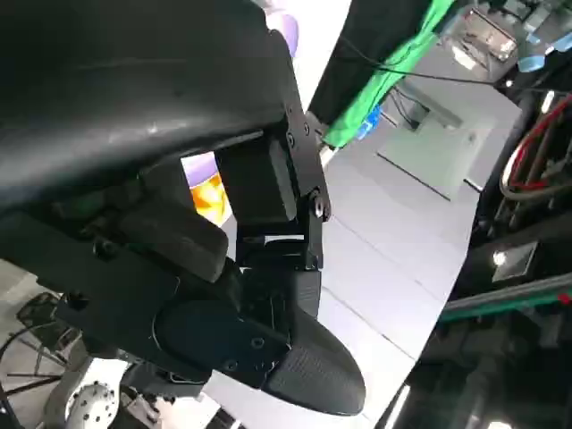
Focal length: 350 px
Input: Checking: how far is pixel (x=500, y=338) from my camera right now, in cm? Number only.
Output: 317.4
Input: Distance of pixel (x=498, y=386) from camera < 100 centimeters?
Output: No
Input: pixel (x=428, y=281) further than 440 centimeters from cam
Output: No
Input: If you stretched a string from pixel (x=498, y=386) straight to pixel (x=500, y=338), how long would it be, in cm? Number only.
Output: 45.0
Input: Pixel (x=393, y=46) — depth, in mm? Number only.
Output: 741
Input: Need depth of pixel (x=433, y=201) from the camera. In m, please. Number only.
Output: 2.089
